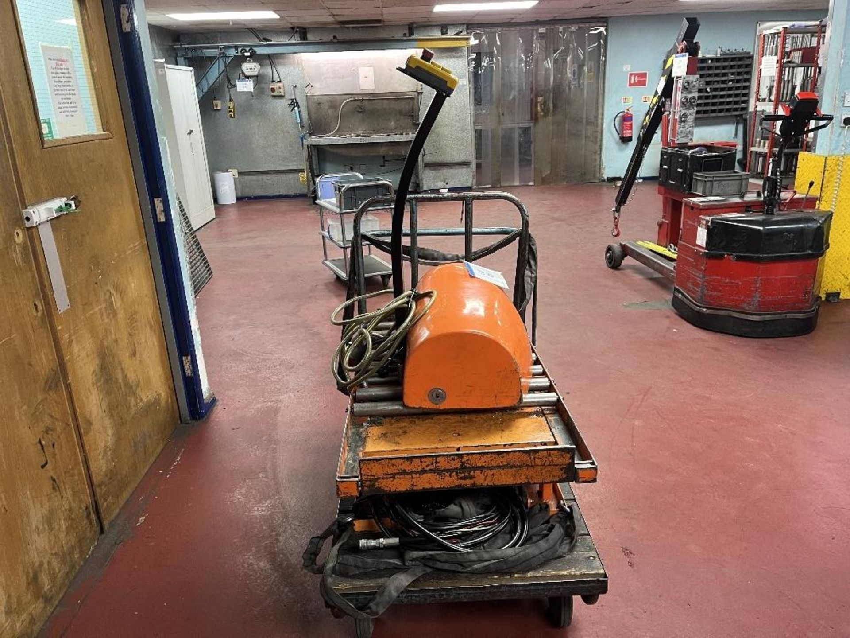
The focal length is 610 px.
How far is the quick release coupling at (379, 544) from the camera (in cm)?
178.7
